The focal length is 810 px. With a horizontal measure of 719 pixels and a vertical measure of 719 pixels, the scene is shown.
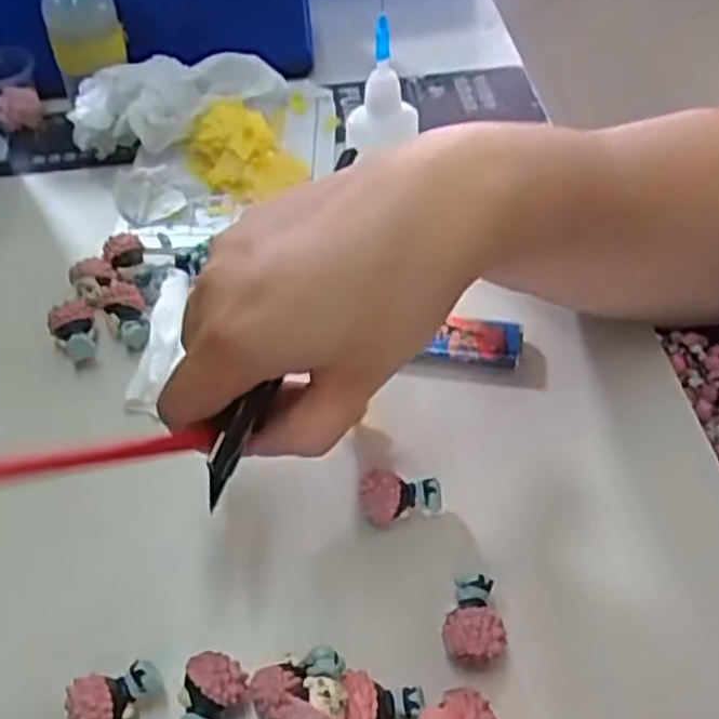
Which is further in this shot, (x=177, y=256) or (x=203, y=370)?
(x=177, y=256)

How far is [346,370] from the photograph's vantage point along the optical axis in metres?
0.24

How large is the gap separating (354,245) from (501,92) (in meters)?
0.29

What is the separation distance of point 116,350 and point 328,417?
0.461 feet

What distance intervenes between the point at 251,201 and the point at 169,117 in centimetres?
7.0

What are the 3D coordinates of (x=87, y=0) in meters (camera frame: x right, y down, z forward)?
(-0.142, -0.185, 0.428)

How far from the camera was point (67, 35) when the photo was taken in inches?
16.71

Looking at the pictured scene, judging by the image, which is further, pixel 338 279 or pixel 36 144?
pixel 36 144

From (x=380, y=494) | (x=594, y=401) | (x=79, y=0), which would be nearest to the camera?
(x=380, y=494)

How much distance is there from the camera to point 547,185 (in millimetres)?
261

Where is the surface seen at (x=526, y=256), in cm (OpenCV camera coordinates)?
(5.2, -3.2, 26.7)

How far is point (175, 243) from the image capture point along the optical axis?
1.310 ft

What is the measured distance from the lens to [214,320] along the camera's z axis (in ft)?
0.77

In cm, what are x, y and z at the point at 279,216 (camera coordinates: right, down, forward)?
(-2.5, -4.3, 24.9)

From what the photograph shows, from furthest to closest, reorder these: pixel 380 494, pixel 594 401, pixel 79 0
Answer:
pixel 79 0
pixel 594 401
pixel 380 494

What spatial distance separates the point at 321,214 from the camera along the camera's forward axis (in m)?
0.24

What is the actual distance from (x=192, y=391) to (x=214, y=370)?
1.1cm

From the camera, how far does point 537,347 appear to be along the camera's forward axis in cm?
35.2

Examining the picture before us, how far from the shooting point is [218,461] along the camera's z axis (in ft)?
0.81

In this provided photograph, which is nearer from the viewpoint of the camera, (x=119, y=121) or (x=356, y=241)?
(x=356, y=241)

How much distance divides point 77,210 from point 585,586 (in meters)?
0.31

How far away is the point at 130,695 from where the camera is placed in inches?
9.44

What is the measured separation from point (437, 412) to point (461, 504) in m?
0.04
